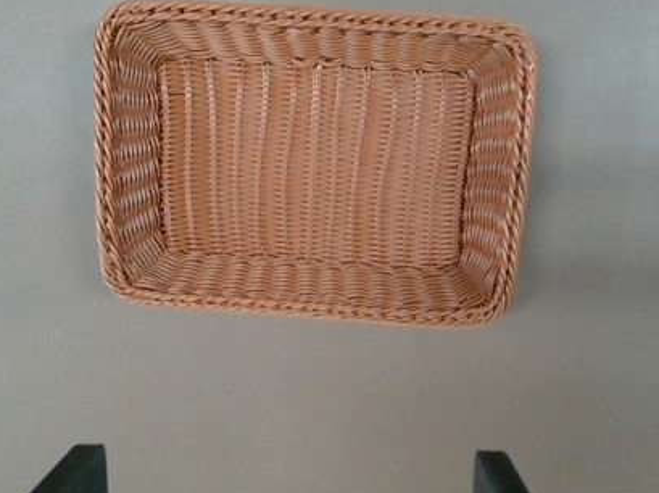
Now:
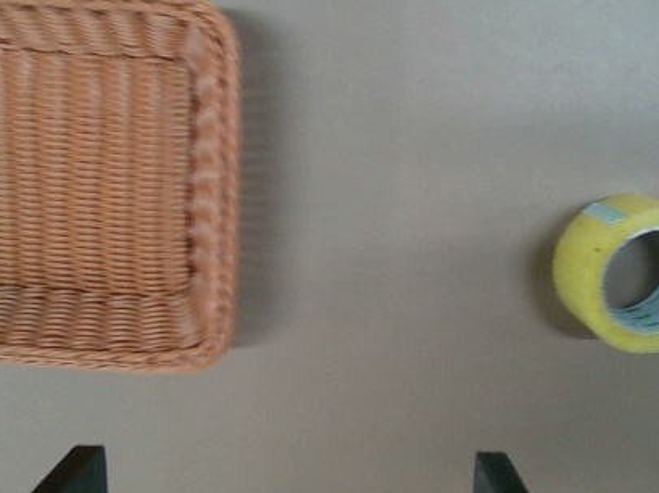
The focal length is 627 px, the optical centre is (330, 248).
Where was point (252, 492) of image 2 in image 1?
[492, 442]
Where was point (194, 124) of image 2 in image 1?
[473, 125]
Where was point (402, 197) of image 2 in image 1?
[637, 186]
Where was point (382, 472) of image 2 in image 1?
[607, 428]
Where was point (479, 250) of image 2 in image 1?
out of view
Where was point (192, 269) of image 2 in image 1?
[462, 246]
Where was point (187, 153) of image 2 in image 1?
[464, 149]
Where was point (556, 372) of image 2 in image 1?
out of view
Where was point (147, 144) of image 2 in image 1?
[432, 141]
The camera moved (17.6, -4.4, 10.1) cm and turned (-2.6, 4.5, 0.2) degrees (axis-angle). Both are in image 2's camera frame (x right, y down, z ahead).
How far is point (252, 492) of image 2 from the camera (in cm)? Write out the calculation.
Same point in image 1: (492, 442)
Lens distortion: small
With the camera's turn undone = (492, 442) rotated by (2.6, -4.5, -0.2) degrees = (439, 408)
Shift in x = 439 - 252 = 187 px
Pixels from centre = 439 - 330 = 109 px
Depth = (focal length * move right - pixels from centre * move ahead) / shift = (627 * 17.6 - 109 * 10.1) / 187 = (11035.2 - 1100.9) / 187 = 9934.3 / 187 = 53.1 cm
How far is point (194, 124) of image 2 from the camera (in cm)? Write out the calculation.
Same point in image 1: (473, 125)
Lens distortion: small
With the camera's turn undone = (473, 125) rotated by (2.6, -4.5, -0.2) degrees = (423, 97)
Shift in x = 423 - 194 = 229 px
Pixels from centre = 423 - 330 = 93 px
Depth = (focal length * move right - pixels from centre * move ahead) / shift = (627 * 17.6 - 93 * 10.1) / 229 = (11035.2 - 939.3) / 229 = 10095.9 / 229 = 44.1 cm
